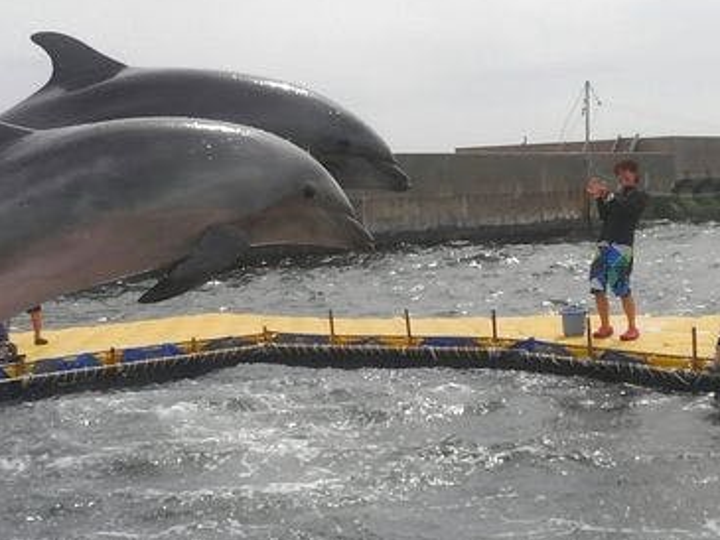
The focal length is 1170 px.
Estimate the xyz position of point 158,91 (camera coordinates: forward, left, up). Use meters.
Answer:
(5.90, 1.01, 0.90)

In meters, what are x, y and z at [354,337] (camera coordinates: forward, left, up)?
(16.44, 0.08, -0.96)

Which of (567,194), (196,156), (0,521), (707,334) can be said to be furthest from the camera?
(567,194)

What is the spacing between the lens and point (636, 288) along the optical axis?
3064cm

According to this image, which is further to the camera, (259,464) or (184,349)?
(184,349)

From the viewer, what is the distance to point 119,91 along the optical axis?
234 inches

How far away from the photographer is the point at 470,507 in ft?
32.4

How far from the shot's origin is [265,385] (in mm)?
15206

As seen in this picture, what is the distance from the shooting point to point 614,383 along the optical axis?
14.3 meters

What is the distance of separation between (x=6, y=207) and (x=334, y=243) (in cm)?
151

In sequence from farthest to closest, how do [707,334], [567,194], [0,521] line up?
1. [567,194]
2. [707,334]
3. [0,521]

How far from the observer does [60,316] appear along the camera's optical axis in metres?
27.6

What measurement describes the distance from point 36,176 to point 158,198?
0.52 meters

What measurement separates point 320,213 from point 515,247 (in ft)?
142

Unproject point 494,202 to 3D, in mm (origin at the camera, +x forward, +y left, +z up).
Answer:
(50906, -5823, 2950)

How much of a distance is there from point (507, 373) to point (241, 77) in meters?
9.88

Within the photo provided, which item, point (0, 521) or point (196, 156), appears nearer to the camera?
point (196, 156)

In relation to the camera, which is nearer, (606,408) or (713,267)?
(606,408)

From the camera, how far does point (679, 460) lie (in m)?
11.1

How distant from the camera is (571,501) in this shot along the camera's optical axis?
393 inches

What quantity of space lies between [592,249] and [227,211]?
4388cm

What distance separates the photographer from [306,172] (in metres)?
5.42

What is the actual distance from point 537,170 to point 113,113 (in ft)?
159
